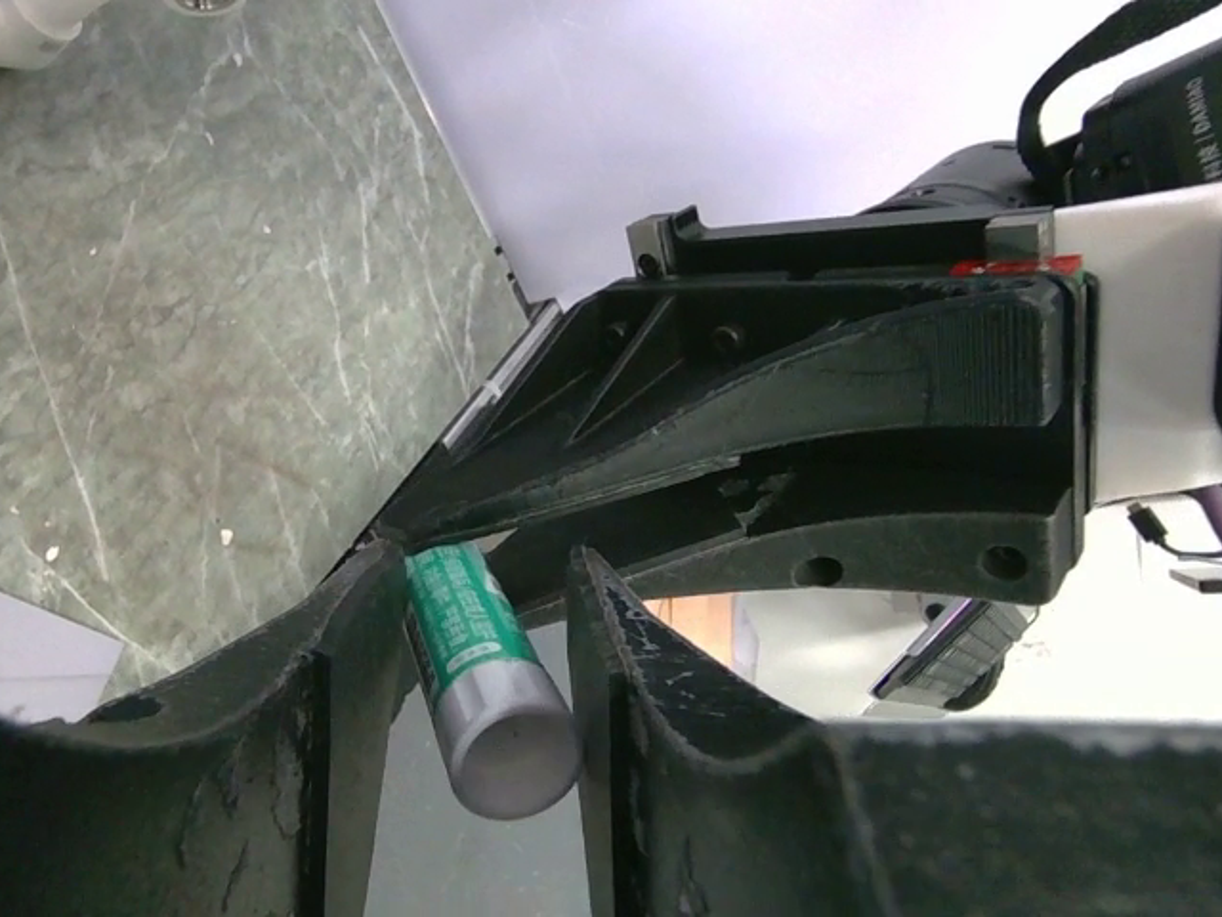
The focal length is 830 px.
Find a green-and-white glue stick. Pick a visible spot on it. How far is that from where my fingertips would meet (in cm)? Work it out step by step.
Where the fingertips would meet: pixel (485, 561), depth: about 14.9 cm
Green-and-white glue stick: pixel (501, 717), depth: about 10.9 cm
Forward = object depth - fingertip depth = 10.9 - 14.9 = -4.0 cm
Right of the fingertips: about 0.4 cm
Down from the fingertips: about 1.6 cm
Distance = sqrt(forward^2 + right^2 + down^2) = sqrt((-4.0)^2 + 0.4^2 + 1.6^2) = 4.3 cm
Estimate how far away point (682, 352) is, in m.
0.184
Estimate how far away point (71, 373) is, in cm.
44.7
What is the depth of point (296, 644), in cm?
9.5
